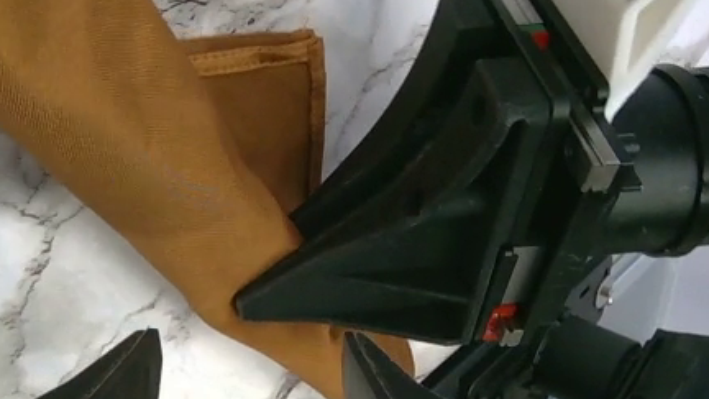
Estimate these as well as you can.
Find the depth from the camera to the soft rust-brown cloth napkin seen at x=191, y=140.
178 mm.
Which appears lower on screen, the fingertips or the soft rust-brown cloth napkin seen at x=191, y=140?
The fingertips.
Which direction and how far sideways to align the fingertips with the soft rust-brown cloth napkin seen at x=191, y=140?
17 mm left.
